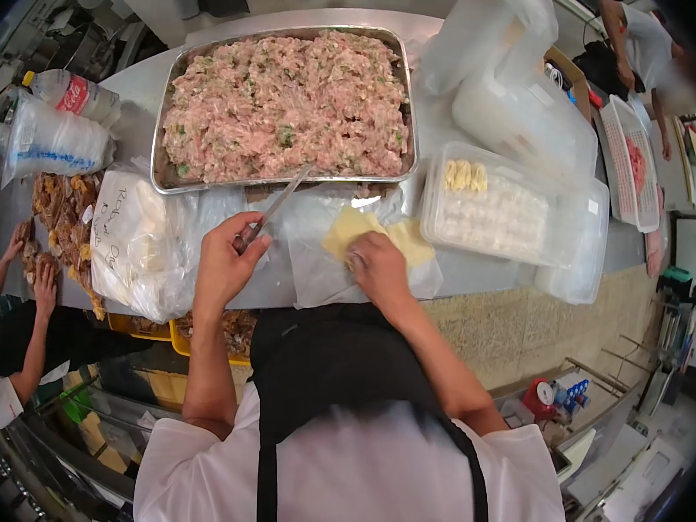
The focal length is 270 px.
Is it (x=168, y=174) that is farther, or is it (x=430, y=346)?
(x=168, y=174)

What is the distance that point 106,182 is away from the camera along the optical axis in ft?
1.196

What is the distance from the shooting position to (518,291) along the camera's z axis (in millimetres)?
1577

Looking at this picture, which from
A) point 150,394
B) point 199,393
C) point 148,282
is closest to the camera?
point 199,393

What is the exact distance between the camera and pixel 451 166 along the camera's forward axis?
0.404 meters

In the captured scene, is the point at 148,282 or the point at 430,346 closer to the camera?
the point at 430,346

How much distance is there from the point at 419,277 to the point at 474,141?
12.91 inches

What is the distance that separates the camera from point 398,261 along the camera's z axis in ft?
1.230

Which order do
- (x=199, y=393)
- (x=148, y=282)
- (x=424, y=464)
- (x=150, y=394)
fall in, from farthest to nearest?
1. (x=150, y=394)
2. (x=148, y=282)
3. (x=199, y=393)
4. (x=424, y=464)

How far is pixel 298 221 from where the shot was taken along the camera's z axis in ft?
1.567

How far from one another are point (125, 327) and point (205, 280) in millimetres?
1567

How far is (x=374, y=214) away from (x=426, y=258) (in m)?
0.131

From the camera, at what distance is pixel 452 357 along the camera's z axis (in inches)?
14.23

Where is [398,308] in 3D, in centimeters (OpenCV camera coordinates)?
(7.1, 6.7, 36.7)

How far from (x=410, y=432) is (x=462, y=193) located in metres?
0.393

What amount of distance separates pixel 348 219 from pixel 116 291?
496 mm

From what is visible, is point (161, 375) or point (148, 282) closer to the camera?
point (148, 282)

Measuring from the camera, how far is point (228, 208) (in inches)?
17.92

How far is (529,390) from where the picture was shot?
1.367m

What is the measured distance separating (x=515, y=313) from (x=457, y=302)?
52.3 cm

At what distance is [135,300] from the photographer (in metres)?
0.395

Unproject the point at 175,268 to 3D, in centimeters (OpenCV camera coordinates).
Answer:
(-29.0, 1.4, 38.4)

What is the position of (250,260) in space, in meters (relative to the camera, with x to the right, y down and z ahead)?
(-0.114, -0.001, 0.299)
